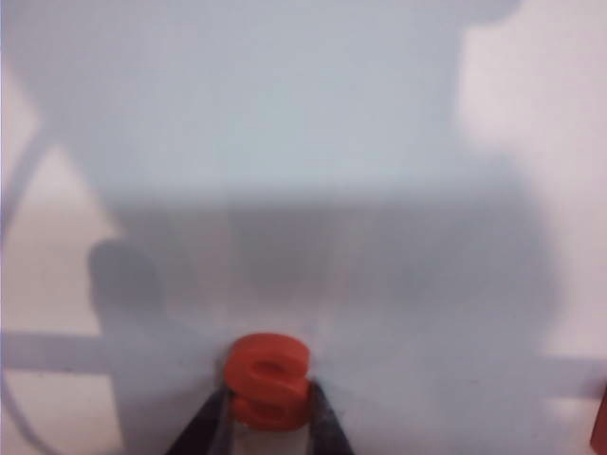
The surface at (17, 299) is 0mm above the tabletop.
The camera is 81mm above the tabletop.
